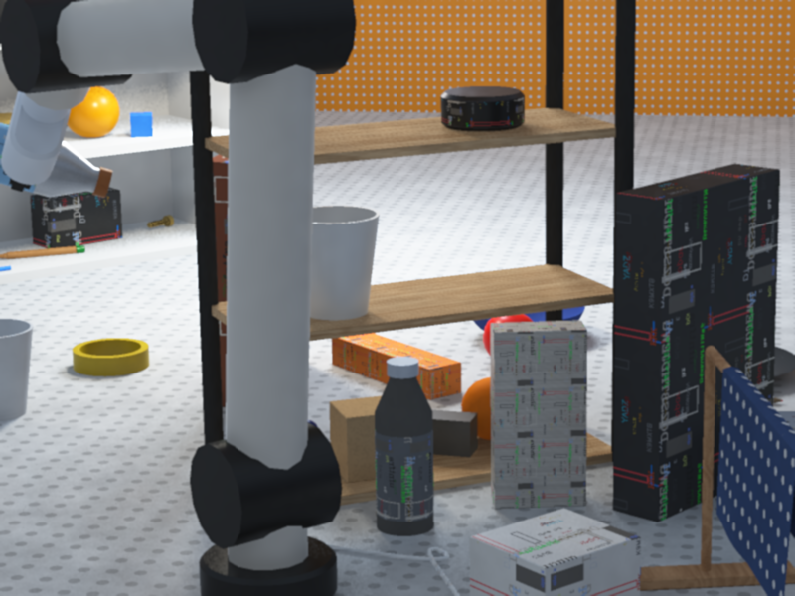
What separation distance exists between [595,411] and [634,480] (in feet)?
1.129

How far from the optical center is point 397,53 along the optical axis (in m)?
4.437

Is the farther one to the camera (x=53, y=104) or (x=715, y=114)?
(x=715, y=114)

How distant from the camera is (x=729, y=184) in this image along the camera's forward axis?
6.339 feet

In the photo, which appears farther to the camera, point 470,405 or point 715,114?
point 715,114

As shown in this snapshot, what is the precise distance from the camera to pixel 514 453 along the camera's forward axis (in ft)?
6.439

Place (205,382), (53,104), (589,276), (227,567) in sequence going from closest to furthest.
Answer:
(227,567)
(53,104)
(205,382)
(589,276)

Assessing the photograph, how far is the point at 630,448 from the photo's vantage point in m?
1.937

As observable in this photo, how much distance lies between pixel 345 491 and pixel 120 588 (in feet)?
0.971

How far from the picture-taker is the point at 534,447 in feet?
6.438

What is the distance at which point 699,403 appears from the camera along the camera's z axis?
1952mm

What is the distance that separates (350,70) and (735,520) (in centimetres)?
295.9

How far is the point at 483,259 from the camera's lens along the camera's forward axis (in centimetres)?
303.7

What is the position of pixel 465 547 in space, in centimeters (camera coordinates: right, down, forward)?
(6.3, 23.3, 187.5)

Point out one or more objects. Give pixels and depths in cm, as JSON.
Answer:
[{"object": "box", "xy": [539, 413], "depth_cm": 195.4}]

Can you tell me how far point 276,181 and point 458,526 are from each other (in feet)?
1.512

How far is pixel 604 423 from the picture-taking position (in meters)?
2.238

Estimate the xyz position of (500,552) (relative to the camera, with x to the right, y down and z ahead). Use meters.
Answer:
(0.083, 0.206, 1.628)
